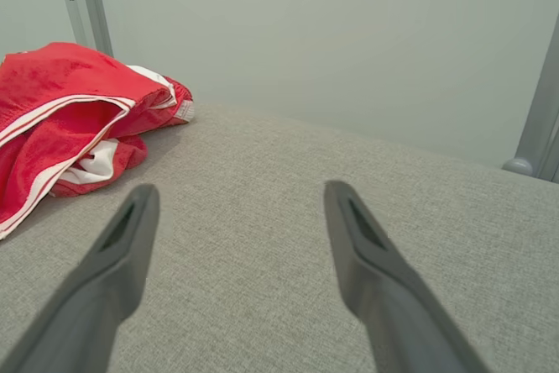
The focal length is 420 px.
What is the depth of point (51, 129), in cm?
35.9
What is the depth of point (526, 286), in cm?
23.7
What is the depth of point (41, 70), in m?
0.381
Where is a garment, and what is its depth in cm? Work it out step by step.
Location: (45, 120)
Endpoints: (4, 60), (75, 194)
Size in the image = √((75 − 4)² + (194 − 60)²) = 152 px
True size ≈ 13.9 cm
Distance = focal length × true size / size in the image = 420 × 13.9 / 152 = 38.4 cm
